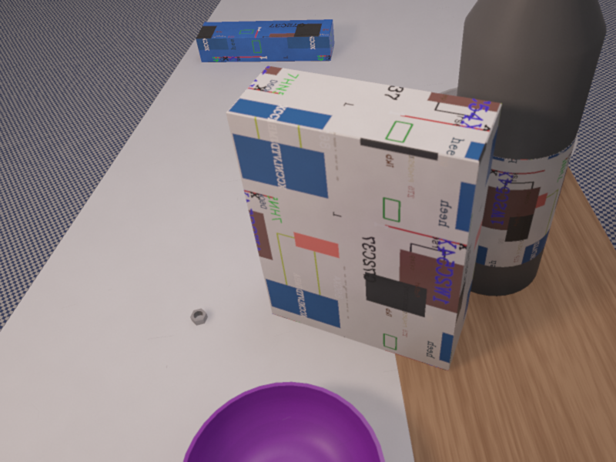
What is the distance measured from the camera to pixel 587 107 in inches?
72.63

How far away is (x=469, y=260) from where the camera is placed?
0.41 m

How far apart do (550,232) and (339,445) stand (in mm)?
295

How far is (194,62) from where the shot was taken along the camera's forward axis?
0.85m

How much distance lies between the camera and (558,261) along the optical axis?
21.42 inches

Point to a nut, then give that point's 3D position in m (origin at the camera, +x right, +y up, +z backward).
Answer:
(197, 313), at (-0.100, -0.075, -0.537)

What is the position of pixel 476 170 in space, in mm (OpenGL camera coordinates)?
(92, 33, -326)

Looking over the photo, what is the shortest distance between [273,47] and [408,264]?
511mm

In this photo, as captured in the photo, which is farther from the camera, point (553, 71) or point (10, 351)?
point (10, 351)

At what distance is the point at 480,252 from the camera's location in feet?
1.61

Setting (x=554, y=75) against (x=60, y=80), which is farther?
(x=60, y=80)

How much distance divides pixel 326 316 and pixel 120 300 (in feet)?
0.67

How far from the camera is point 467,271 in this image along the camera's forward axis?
1.355 feet

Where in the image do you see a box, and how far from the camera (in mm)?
(366, 205), 382 mm

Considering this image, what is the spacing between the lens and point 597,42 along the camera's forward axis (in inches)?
14.28

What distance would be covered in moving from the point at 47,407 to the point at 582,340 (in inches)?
17.43

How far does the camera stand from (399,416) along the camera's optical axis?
0.46m

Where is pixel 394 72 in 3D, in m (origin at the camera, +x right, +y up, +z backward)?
(0.115, 0.210, -0.788)

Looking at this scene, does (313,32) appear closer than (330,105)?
No
